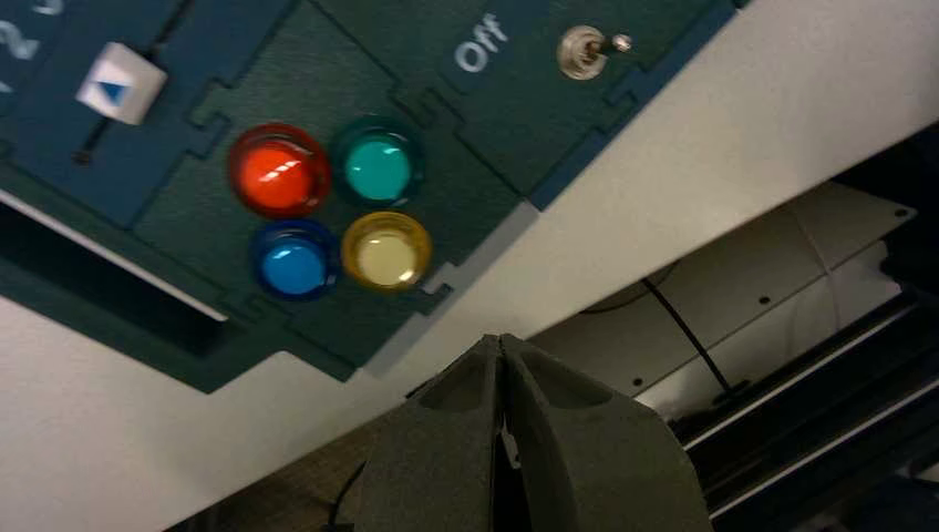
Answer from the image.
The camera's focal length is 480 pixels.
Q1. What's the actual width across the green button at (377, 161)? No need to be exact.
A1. approx. 0.02 m

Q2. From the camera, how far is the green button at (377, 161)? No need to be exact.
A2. approx. 0.16 m

